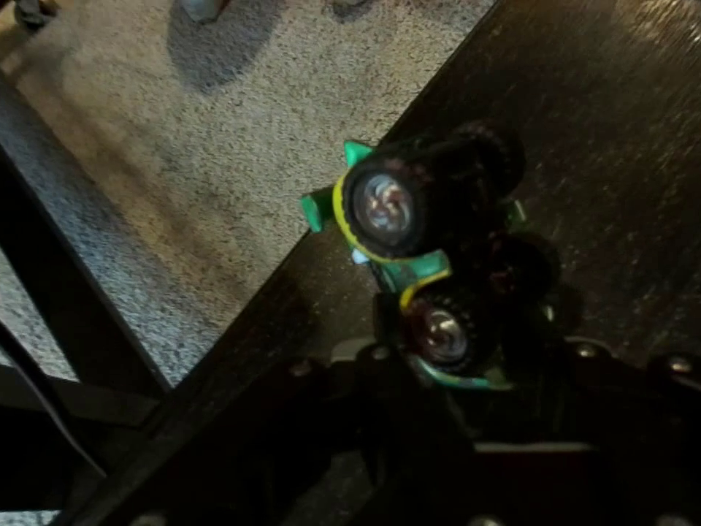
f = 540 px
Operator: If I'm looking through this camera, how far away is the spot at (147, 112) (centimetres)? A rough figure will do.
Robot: 96
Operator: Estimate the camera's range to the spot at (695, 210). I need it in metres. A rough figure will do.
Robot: 0.21
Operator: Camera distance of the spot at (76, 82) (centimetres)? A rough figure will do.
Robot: 107
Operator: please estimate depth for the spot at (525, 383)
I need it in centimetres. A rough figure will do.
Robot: 14
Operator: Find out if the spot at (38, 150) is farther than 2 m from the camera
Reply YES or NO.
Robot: NO.
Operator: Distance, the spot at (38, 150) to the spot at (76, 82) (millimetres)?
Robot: 155
